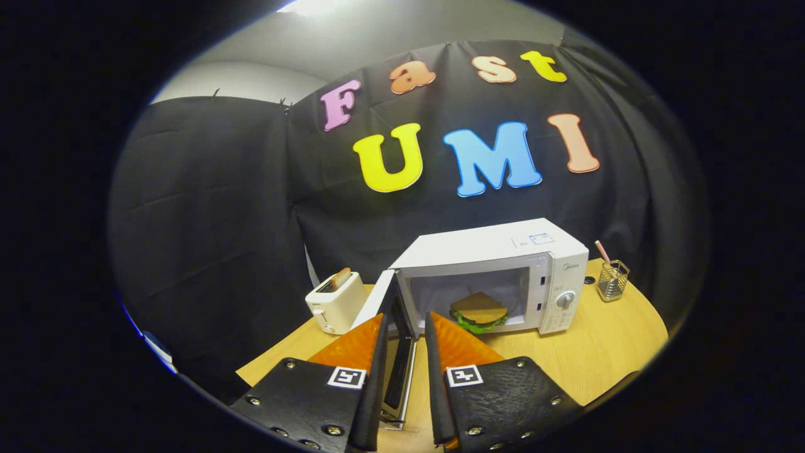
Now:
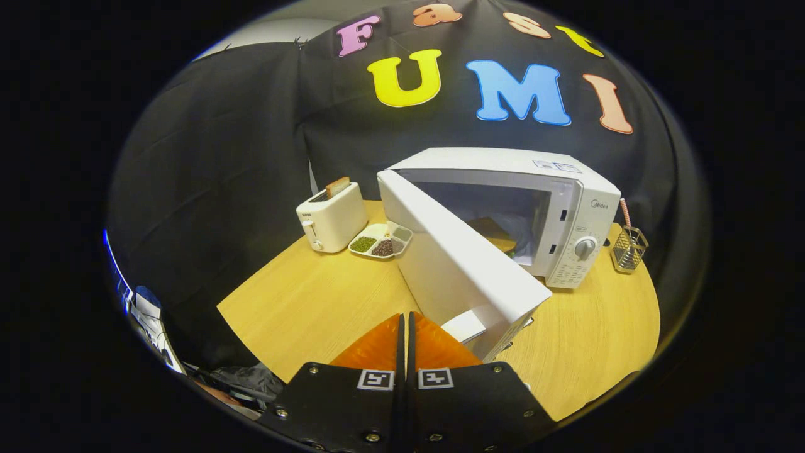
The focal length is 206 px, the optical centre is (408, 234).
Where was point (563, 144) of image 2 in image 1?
[537, 202]
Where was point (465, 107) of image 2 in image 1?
[446, 185]
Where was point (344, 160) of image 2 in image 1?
[340, 247]
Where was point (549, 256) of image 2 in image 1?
[537, 312]
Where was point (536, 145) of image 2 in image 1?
[513, 211]
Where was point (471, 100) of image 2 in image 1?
[451, 177]
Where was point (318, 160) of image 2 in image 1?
[314, 245]
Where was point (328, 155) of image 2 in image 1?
[323, 241]
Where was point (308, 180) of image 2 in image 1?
[306, 266]
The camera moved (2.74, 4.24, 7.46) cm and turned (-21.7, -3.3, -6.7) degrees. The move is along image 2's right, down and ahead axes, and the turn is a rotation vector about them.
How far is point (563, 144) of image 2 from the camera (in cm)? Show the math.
Match in image 1: (537, 202)
Lens distortion: too large to triangulate
Estimated depth ≈ 47.7 cm
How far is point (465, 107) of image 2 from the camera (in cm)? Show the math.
Match in image 1: (446, 185)
Lens distortion: too large to triangulate
Estimated depth ≈ 56.4 cm
